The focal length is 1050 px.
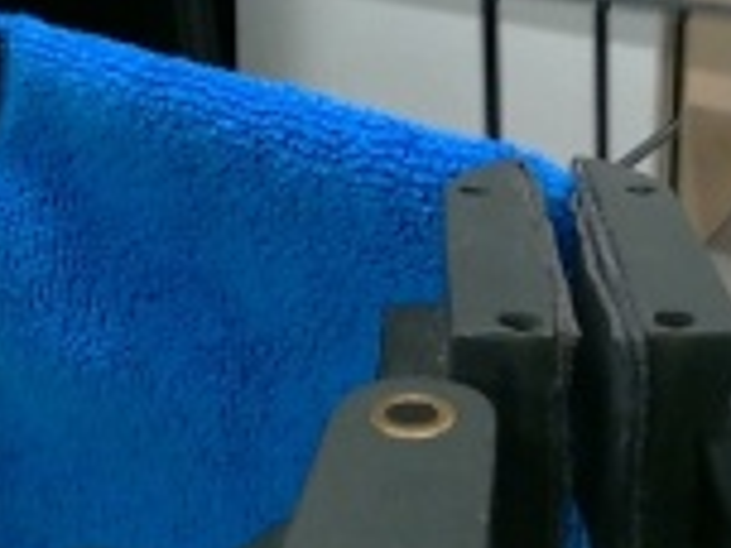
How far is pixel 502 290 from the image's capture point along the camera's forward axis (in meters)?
0.08

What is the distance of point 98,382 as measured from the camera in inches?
7.57

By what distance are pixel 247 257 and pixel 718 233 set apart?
177.9 centimetres

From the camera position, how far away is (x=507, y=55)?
1656mm

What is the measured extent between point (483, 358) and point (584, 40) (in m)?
1.56

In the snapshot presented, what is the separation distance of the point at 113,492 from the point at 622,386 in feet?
0.47

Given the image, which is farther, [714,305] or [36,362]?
[36,362]

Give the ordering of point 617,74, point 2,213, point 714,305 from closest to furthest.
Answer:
point 714,305 → point 2,213 → point 617,74

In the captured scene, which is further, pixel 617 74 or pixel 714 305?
pixel 617 74

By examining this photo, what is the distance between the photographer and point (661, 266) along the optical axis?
8.2cm

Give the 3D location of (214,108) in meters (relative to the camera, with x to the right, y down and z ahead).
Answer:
(-0.023, -0.026, 0.163)

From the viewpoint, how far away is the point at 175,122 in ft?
0.55

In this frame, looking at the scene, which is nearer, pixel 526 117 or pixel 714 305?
pixel 714 305

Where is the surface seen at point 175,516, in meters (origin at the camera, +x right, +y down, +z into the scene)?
(-0.033, 0.042, 0.193)

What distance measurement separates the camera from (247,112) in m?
0.16

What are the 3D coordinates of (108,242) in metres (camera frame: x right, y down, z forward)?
(-0.044, -0.006, 0.184)

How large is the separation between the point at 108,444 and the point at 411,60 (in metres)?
1.64

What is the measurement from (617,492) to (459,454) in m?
0.02

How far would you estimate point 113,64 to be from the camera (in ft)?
0.58

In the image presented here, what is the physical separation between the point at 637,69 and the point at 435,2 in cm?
36.5

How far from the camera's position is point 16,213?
0.632ft

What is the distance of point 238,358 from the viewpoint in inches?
6.83

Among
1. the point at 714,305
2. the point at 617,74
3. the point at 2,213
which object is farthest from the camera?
the point at 617,74
